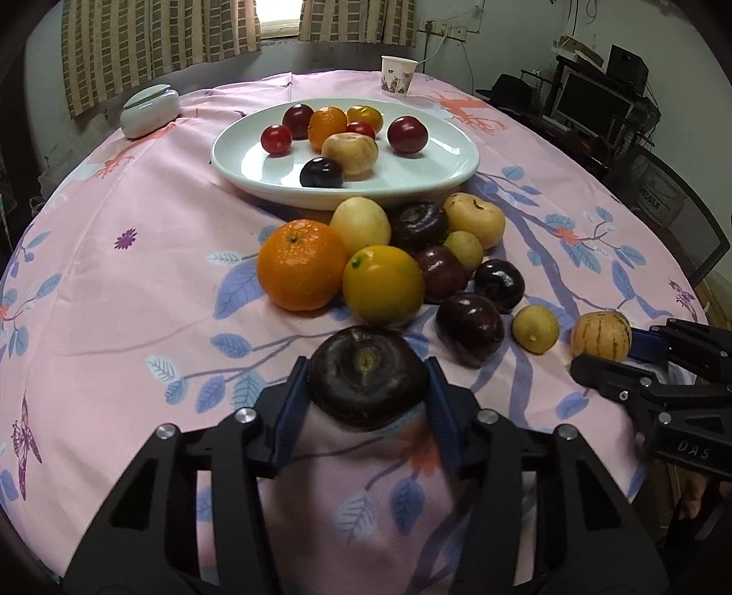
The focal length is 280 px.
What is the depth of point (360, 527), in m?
0.07
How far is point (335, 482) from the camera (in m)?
0.09
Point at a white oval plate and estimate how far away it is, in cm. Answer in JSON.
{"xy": [448, 159], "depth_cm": 25.4}
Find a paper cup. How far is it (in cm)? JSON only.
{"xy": [397, 71], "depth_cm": 41.2}
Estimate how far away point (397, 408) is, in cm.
10.1
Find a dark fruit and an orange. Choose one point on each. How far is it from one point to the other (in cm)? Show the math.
Dark fruit: at (367, 376), depth: about 10.5 cm
Orange: at (301, 261), depth: about 12.3 cm
Gap across the image: about 5.5 cm
Depth gap = 12.3 - 10.5 = 1.8 cm
Total distance = sqrt(gap across the image^2 + depth gap^2) = sqrt(5.5^2 + 1.8^2) = 5.8 cm
